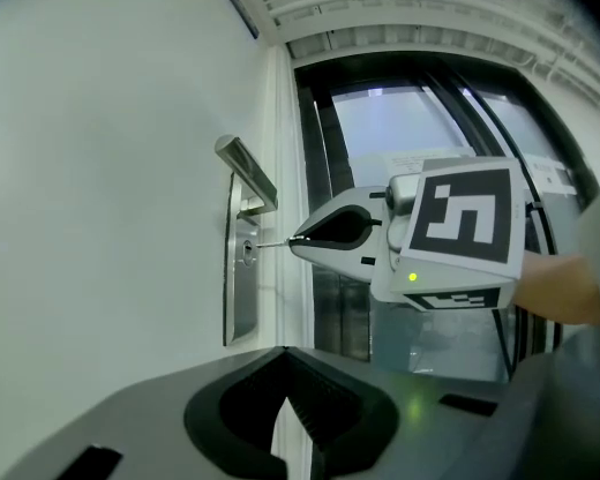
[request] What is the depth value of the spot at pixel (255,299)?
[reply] 243 millimetres
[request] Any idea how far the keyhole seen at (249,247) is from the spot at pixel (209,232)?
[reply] 71 millimetres
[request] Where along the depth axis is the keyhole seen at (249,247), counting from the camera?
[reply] 250 millimetres
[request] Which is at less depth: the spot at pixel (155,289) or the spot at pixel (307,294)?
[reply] the spot at pixel (155,289)
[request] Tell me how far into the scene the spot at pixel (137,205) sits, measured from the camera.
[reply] 108 millimetres
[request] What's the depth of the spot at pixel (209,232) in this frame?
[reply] 189 millimetres
